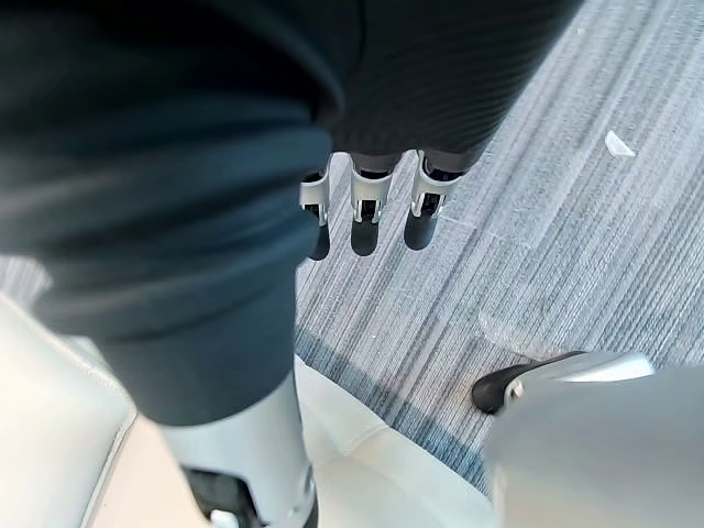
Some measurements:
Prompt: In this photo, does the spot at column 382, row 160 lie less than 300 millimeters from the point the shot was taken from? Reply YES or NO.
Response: YES.

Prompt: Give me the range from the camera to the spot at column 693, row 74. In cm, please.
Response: Approximately 48.2 centimeters.

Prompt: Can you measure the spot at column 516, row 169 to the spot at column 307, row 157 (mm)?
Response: Approximately 628 millimeters.

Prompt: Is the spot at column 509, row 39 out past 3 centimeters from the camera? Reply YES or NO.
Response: YES.

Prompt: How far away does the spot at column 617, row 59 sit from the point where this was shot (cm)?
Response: Approximately 53.0 centimeters.

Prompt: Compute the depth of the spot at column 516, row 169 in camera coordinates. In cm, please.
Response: Approximately 58.3 centimeters.

